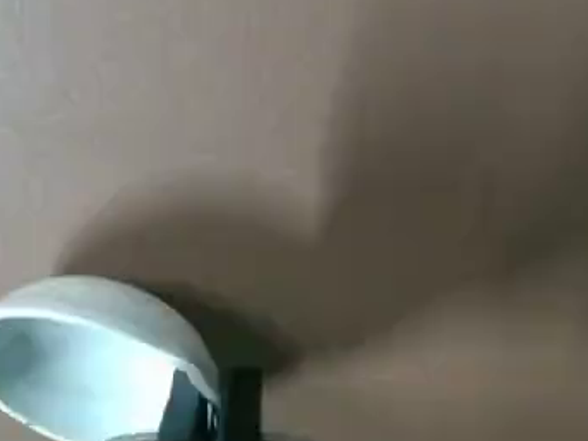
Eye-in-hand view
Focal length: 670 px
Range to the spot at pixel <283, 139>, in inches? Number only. 5.3
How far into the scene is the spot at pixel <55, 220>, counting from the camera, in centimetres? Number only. 15.2
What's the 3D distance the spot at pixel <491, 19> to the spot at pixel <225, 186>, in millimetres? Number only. 63
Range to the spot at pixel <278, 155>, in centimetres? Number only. 13.7
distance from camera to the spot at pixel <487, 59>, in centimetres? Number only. 12.2
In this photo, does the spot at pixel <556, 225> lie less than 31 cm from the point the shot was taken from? yes
